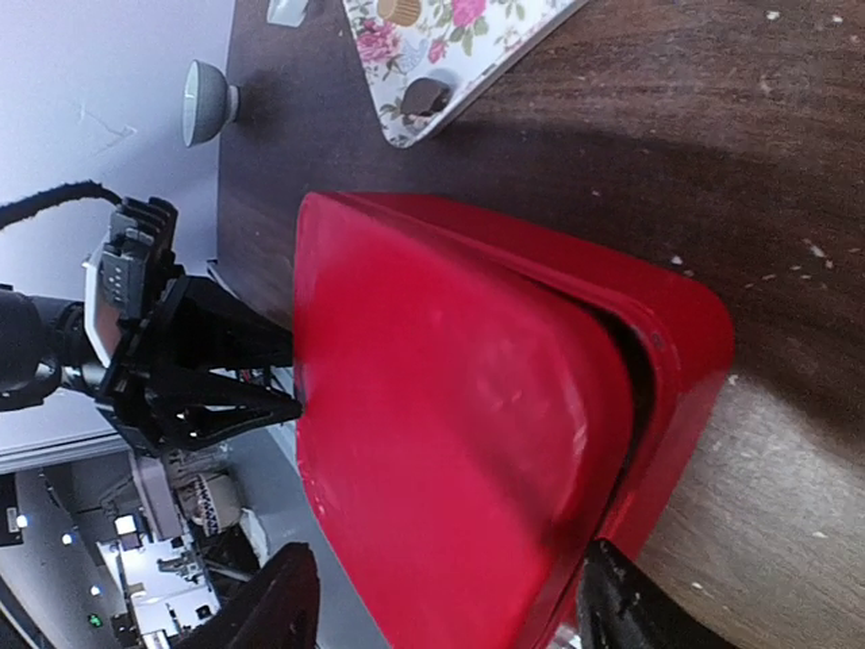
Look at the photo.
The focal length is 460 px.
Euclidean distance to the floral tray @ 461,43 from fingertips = 0.215 m
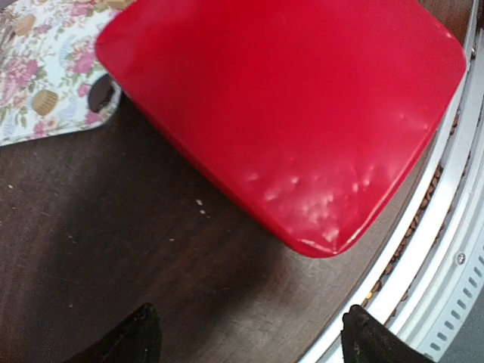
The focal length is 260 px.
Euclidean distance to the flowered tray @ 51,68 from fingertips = 0.270 m
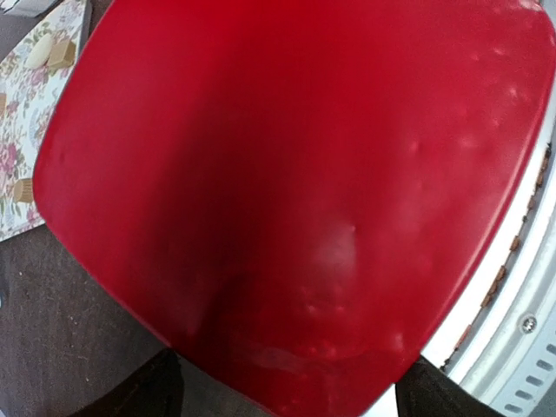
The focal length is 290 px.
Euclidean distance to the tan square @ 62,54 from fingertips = 0.266 m
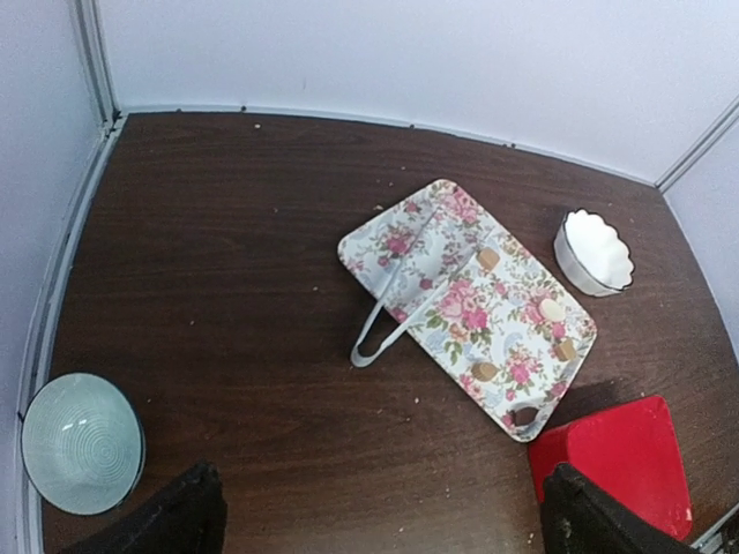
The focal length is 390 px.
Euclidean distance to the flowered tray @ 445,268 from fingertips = 0.374 m
